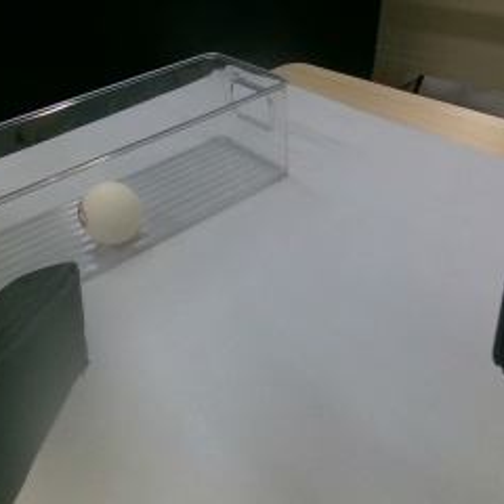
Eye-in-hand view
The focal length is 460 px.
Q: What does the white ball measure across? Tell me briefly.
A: It's about 3.6 centimeters across.
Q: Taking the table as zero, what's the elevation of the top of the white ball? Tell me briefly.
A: It reaches 5.6 centimeters.
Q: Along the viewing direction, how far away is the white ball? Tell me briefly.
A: 26.6 centimeters or so.
